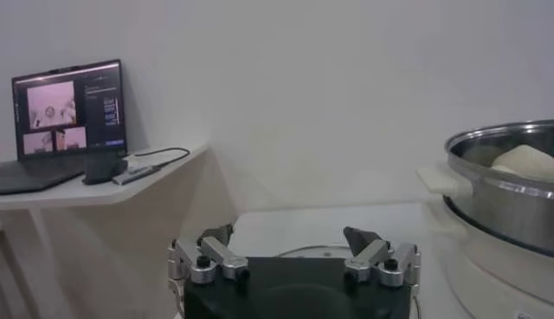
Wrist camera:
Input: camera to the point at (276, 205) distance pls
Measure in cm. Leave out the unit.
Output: 77
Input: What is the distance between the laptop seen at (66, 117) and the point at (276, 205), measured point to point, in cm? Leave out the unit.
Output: 64
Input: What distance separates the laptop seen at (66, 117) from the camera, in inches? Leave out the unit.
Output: 31
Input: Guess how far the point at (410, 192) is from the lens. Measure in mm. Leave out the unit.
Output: 693
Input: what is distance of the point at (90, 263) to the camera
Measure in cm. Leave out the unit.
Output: 96
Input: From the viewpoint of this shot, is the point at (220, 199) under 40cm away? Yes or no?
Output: no
